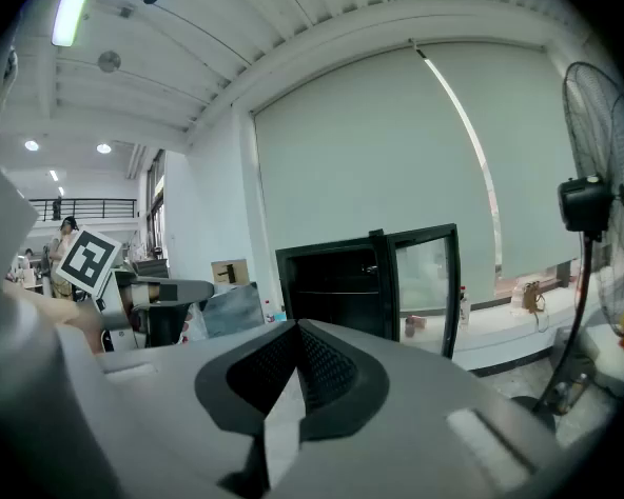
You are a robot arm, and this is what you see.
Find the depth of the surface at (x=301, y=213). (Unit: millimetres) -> About 1216 millimetres
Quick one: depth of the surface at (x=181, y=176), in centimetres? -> About 177.4 centimetres
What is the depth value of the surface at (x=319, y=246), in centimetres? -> About 48.7 centimetres
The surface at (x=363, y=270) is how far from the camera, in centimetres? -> About 49.6 centimetres
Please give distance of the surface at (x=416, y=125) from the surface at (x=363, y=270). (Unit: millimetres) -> About 1059 millimetres
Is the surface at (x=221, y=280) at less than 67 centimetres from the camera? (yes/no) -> No
